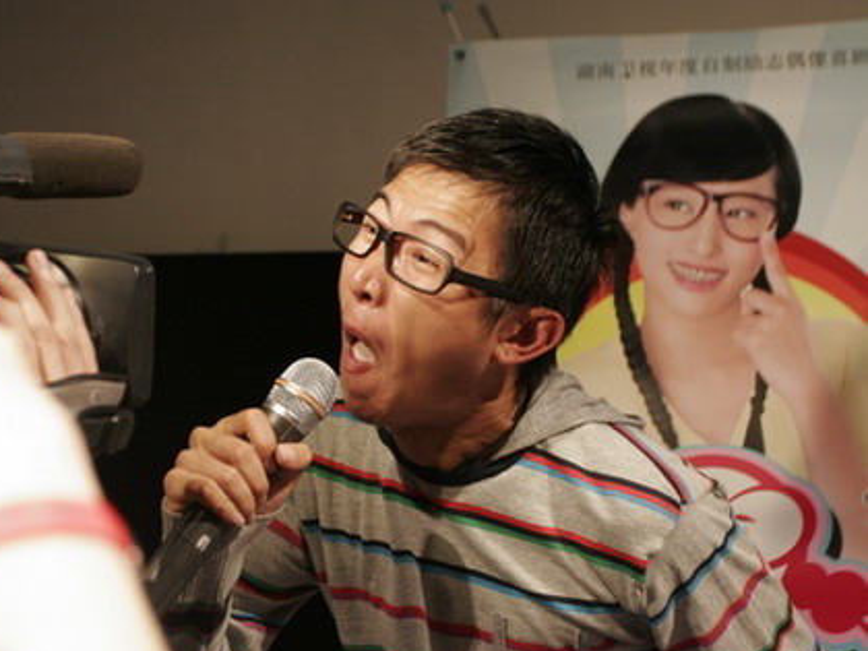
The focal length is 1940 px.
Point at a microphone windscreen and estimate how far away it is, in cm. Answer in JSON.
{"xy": [79, 166], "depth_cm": 116.0}
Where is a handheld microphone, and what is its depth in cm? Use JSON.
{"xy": [207, 528], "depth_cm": 138.6}
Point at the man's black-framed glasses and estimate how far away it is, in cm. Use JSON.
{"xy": [408, 255], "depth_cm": 162.1}
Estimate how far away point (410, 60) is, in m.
2.375
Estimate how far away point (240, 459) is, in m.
1.402
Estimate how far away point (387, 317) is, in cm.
161.3
